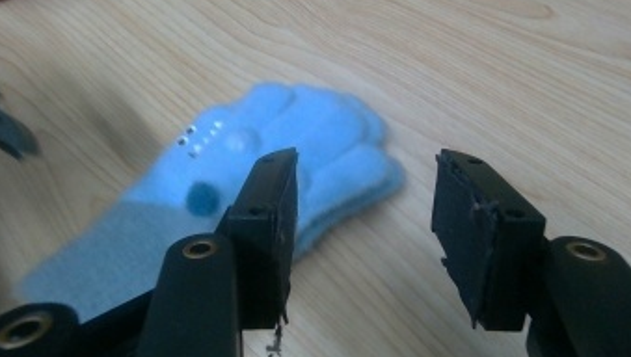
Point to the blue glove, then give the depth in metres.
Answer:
(224, 164), 0.163 metres

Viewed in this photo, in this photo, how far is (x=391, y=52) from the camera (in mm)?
204

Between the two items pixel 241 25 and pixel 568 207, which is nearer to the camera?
pixel 568 207

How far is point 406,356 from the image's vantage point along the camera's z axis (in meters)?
0.14

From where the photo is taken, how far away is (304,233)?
15.4cm

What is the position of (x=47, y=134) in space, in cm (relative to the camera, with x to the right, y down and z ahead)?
(-13.9, -2.3, 21.2)

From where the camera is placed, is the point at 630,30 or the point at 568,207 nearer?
the point at 568,207

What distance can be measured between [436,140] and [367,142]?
34 millimetres

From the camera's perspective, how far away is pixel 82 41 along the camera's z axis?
0.786ft

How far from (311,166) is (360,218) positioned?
0.03m

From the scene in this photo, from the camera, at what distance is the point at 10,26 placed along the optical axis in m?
0.26

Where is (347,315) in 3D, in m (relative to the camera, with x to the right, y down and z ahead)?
(0.012, 0.051, 0.152)

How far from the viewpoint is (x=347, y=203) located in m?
0.16

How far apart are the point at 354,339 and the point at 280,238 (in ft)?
0.28

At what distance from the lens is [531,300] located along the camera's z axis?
0.234ft

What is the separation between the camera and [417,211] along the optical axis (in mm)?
166

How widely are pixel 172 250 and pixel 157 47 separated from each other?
7.49 inches

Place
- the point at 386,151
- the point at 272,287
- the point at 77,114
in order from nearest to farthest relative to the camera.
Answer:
the point at 272,287 → the point at 386,151 → the point at 77,114
